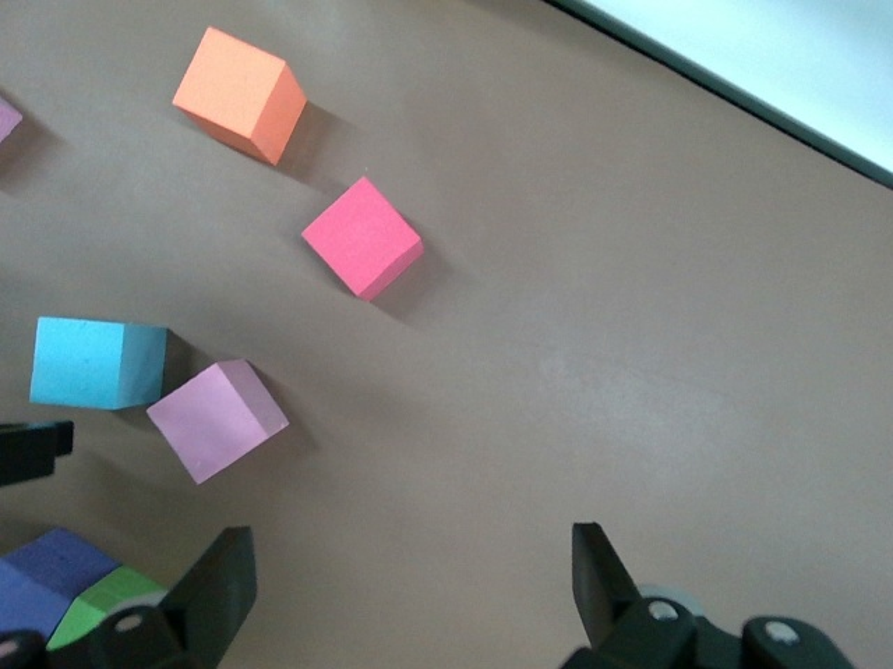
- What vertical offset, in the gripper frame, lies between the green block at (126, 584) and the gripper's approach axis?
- down by 15.7 cm
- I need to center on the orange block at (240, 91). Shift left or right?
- left
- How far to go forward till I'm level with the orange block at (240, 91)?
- roughly 23.3 cm
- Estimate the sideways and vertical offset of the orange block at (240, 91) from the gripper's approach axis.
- left by 13.1 cm and up by 20.4 cm
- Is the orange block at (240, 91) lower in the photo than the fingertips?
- no
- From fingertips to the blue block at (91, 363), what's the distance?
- roughly 31.5 cm
